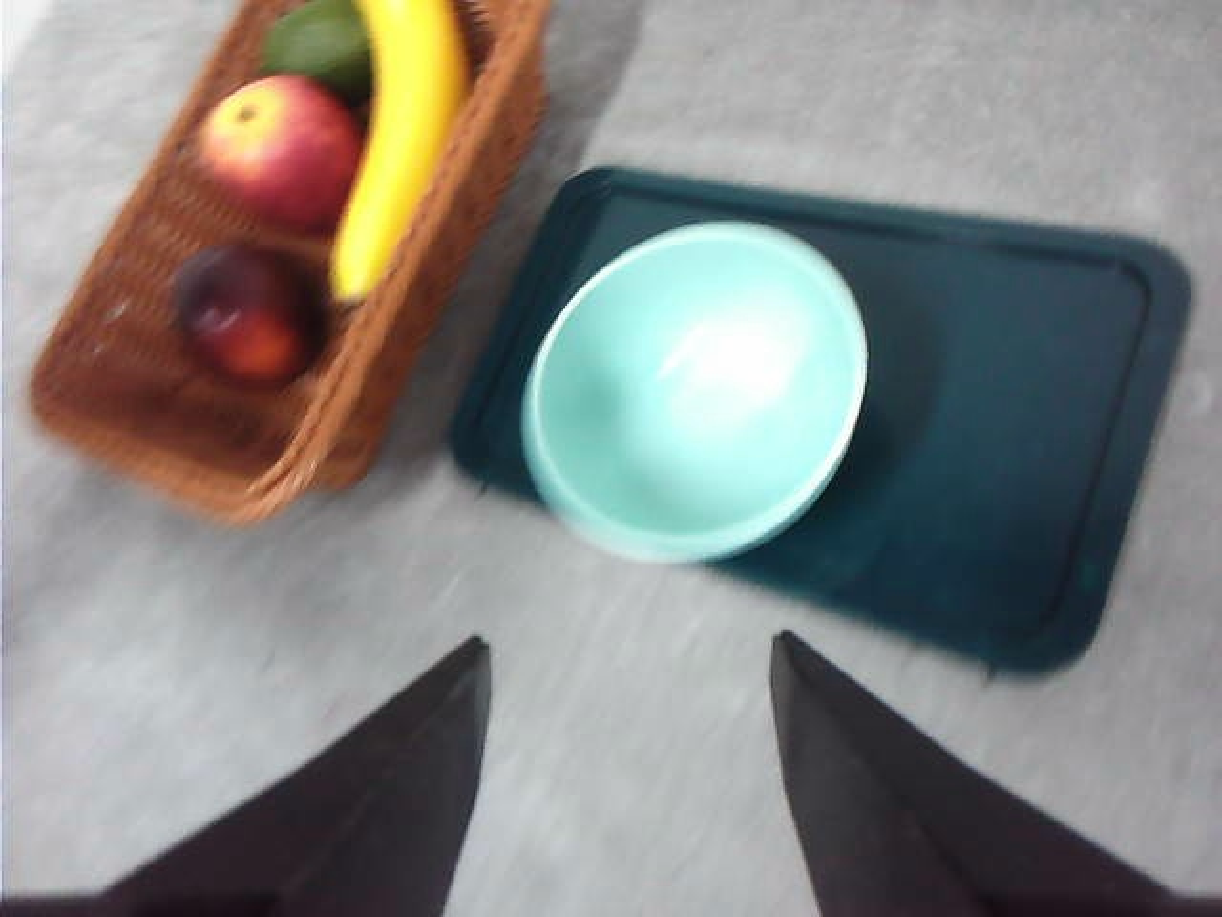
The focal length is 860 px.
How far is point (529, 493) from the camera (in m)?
0.37
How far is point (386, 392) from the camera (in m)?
0.40
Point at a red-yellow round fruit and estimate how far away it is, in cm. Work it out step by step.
Location: (279, 151)
Edge pixels: (251, 211), (311, 81)
Span in pixels = sqrt((311 - 251)**2 + (211 - 81)**2) = 143 px
True span ~ 7.0 cm
Depth = focal length * true span / span in pixels = 860 * 7.0 / 143 = 42.1 cm
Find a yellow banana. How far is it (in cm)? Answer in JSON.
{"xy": [396, 134], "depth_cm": 39.1}
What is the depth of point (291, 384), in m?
0.43
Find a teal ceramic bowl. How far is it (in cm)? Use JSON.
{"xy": [692, 388], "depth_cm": 35.7}
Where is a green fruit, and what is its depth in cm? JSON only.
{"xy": [321, 39], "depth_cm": 44.5}
